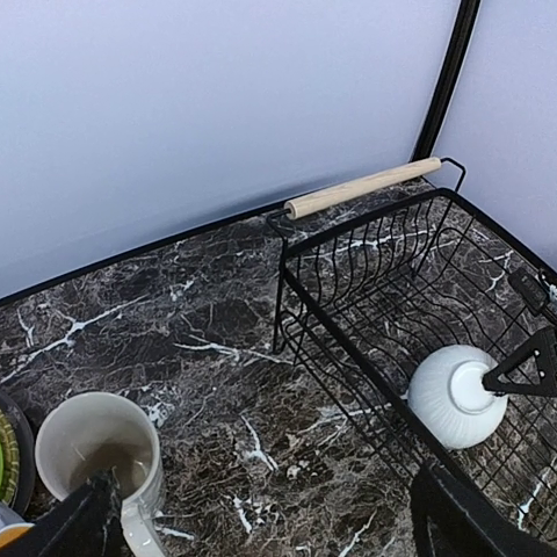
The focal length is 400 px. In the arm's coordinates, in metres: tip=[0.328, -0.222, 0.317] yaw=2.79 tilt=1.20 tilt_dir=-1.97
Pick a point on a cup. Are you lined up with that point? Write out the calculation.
Cup: pixel (96, 432)
Spot straight below the gripper: below the image
Offset right in the image ≈ -0.118 m
Offset up in the image ≈ 0.094 m
Image right, in the arm's axes = (cos(yaw), sin(yaw)) = (cos(2.79), sin(2.79)) = (-0.939, 0.344)
Image up, in the arm's axes = (-sin(yaw), cos(yaw)) = (-0.344, -0.939)
Move = offset right * image right + offset up * image up = -0.118 * (-0.939, 0.344) + 0.094 * (-0.344, -0.939) = (0.078, -0.129) m
New position = tip + move = (0.328, -0.222) + (0.078, -0.129) = (0.406, -0.351) m
Distance to move = sqrt(0.078^2 + (-0.129)^2) = 0.151 m
Lined up (within 0.02 m)? 0.151 >= 0.02, so no
